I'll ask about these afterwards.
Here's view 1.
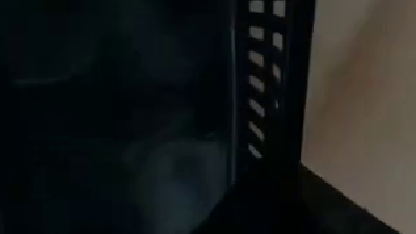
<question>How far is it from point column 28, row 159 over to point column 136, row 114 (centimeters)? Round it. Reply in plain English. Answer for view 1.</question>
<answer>Approximately 4 cm.</answer>
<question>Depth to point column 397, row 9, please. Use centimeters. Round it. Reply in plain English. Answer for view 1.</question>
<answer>Looks like 13 cm.</answer>
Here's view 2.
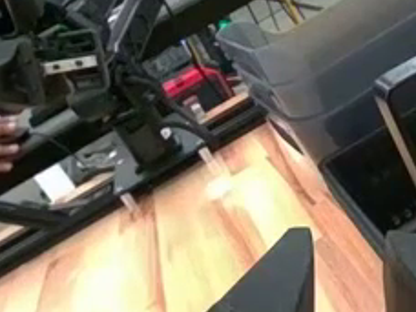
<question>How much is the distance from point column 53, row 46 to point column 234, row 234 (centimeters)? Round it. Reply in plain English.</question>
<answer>Somewhere around 24 cm.</answer>
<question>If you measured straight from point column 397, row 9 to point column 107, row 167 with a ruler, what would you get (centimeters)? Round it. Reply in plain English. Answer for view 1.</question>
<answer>approx 11 cm</answer>
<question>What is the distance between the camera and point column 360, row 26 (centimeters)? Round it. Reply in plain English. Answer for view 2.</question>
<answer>32 cm.</answer>
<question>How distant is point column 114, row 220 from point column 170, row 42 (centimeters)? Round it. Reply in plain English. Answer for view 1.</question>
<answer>approx 7 cm</answer>
